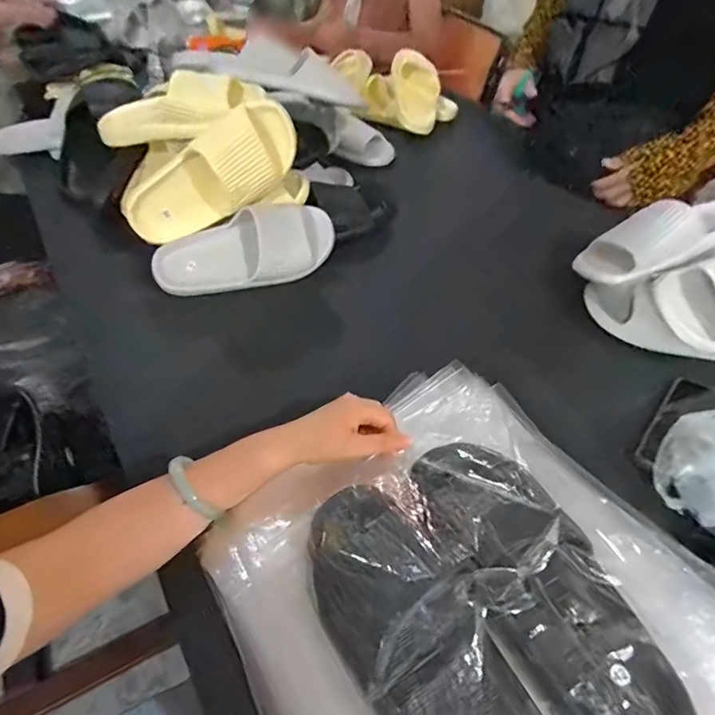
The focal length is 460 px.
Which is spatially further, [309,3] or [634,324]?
[309,3]

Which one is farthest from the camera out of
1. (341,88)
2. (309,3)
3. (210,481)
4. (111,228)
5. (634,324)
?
(309,3)

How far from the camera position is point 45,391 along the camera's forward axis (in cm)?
93.6

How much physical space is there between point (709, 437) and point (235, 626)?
0.465 meters

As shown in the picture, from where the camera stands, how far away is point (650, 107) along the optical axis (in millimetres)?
922

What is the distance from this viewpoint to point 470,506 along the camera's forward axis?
35.8cm

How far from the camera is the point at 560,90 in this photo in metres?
0.952

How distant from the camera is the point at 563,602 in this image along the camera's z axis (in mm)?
313

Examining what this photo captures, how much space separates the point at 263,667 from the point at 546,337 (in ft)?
1.839

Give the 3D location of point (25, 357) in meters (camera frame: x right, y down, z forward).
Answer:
(-0.603, 0.003, 0.830)

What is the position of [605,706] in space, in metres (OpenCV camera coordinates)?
(0.150, 0.212, 0.269)

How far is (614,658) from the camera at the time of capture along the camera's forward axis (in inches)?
10.96

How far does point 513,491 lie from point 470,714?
0.507 feet

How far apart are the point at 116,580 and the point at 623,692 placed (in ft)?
1.243

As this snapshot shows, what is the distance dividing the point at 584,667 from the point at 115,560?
360mm

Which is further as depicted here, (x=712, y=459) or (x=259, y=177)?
(x=259, y=177)

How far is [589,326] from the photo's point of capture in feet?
2.194

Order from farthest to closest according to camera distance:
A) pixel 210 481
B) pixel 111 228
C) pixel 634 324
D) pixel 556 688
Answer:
pixel 111 228 → pixel 634 324 → pixel 210 481 → pixel 556 688

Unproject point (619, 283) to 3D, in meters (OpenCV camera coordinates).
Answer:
(0.362, -0.101, 0.646)

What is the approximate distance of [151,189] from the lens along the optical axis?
24.33 inches

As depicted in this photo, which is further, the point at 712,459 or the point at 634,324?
the point at 634,324

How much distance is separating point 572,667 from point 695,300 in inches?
18.38

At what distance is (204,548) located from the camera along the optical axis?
0.402 metres
